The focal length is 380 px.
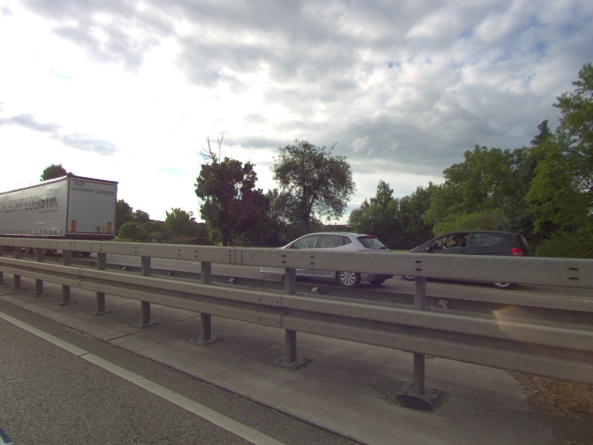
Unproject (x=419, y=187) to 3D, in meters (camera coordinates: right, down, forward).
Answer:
(25.50, -7.13, 80.87)

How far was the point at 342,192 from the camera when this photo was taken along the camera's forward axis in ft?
79.4

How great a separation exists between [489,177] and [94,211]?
4155cm

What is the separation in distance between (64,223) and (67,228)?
37 centimetres

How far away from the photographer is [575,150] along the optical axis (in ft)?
48.7

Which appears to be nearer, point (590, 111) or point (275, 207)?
point (590, 111)

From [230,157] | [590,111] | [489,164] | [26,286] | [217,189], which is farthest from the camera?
[489,164]

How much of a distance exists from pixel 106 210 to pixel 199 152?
7.58m

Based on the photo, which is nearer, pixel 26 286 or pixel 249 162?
pixel 26 286

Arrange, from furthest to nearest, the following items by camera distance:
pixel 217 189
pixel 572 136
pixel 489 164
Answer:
pixel 489 164 > pixel 217 189 > pixel 572 136

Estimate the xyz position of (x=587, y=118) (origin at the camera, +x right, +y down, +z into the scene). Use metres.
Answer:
(10.18, -3.55, 13.93)

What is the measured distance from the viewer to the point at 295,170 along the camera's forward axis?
2211 centimetres

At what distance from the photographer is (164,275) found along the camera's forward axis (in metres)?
11.9

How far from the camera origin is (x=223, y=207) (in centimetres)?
2556

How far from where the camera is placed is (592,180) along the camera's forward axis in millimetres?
16460

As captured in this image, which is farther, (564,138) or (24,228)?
(24,228)

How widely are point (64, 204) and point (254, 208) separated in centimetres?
1092

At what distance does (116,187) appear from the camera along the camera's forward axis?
2053cm

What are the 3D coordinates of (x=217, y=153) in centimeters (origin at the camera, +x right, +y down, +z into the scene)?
(-558, -468, 2672)

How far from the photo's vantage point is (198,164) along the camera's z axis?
2601cm

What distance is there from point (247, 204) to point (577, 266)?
25.9 metres

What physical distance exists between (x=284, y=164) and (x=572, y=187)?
13.3 metres

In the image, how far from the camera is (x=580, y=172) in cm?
1490
